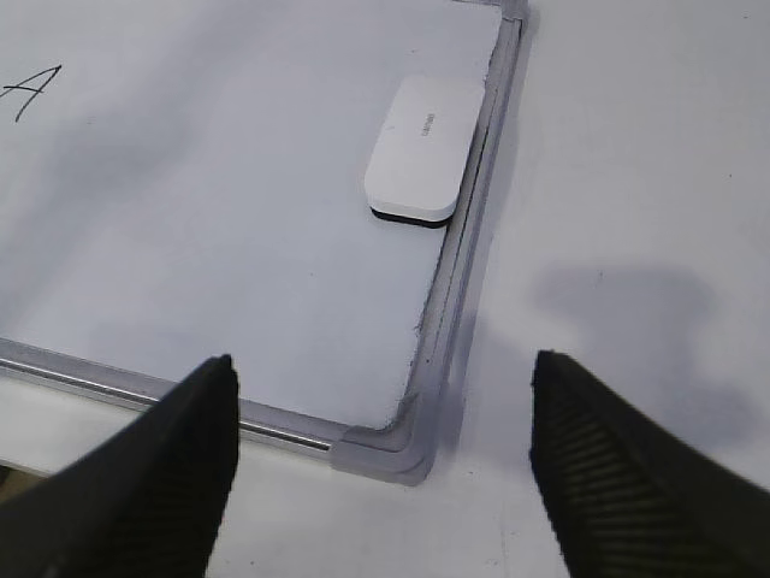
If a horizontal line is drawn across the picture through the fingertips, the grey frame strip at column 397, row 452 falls below it.
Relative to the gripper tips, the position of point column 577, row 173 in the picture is higher.
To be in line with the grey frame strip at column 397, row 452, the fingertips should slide 0.009 m to the right.
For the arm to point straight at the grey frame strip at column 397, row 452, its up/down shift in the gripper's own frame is 0.129 m down.
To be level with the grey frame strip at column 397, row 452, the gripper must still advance 0.126 m.
